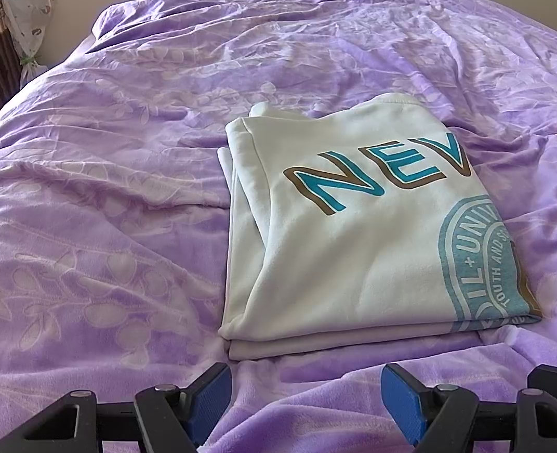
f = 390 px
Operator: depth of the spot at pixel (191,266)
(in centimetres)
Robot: The spot at pixel (191,266) is at a depth of 29.8 cm.
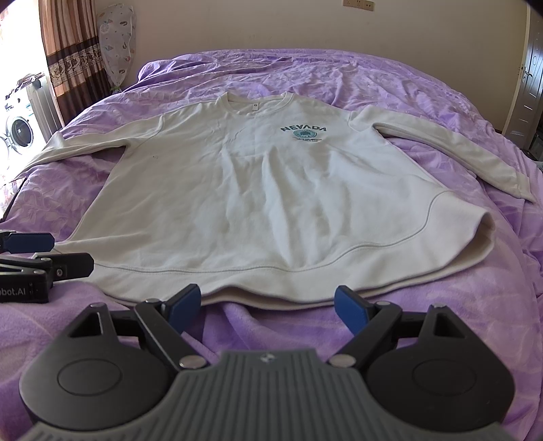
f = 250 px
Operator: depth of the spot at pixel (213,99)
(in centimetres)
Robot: The spot at pixel (213,99) is at a depth of 62.5 cm.
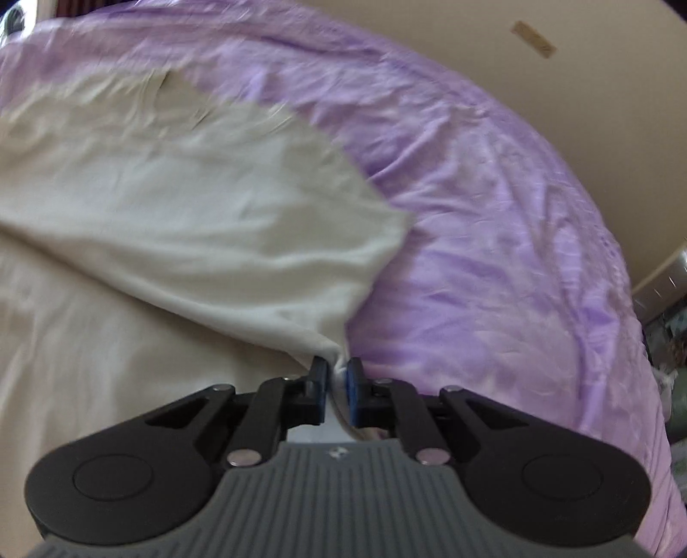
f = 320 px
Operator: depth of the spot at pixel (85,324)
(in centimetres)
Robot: The spot at pixel (85,324) is at a depth of 14.6 cm.
